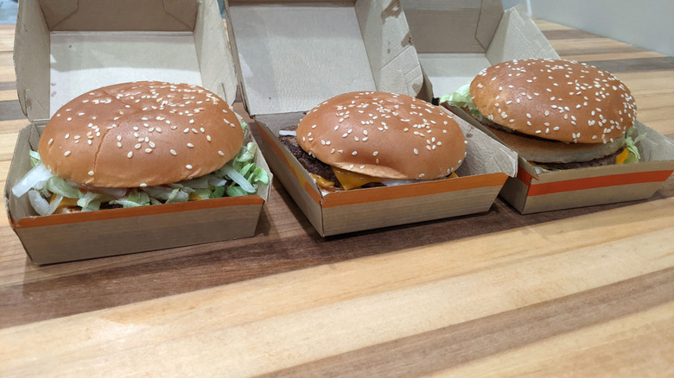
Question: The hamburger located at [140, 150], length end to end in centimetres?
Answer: 10.6 centimeters.

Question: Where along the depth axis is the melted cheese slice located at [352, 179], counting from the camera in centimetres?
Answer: 32.4 centimeters.

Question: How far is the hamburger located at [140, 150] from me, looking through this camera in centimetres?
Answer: 28.2 centimeters.

